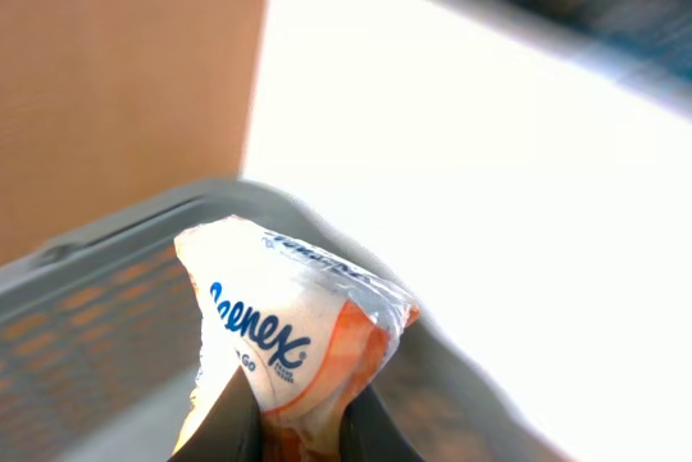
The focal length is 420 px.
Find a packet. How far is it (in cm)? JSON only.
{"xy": [306, 318], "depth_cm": 7.6}
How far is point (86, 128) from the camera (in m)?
0.39
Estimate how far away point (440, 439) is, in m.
0.50
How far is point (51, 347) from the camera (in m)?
0.29
